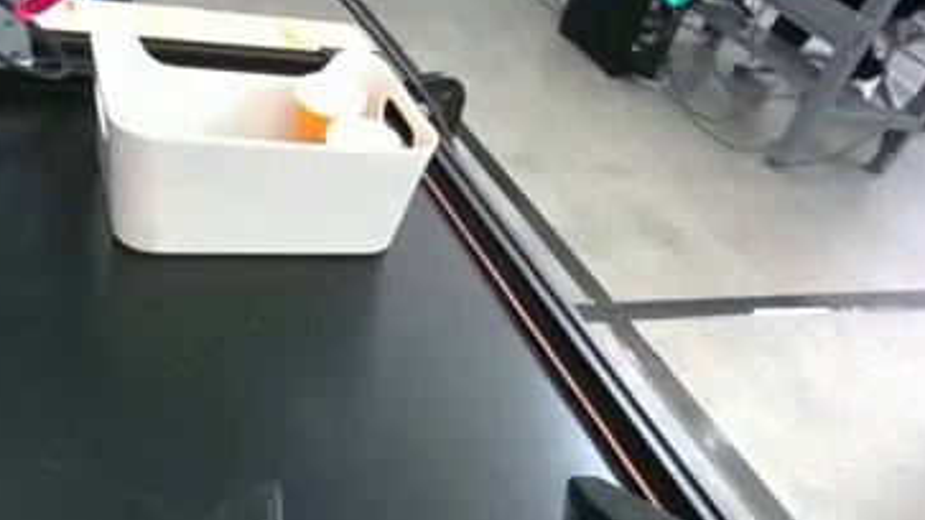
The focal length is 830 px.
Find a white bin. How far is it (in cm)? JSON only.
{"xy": [222, 187], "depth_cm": 46.3}
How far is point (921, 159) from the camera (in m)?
3.521
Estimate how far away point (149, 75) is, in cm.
52.9
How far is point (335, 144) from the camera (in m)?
0.497
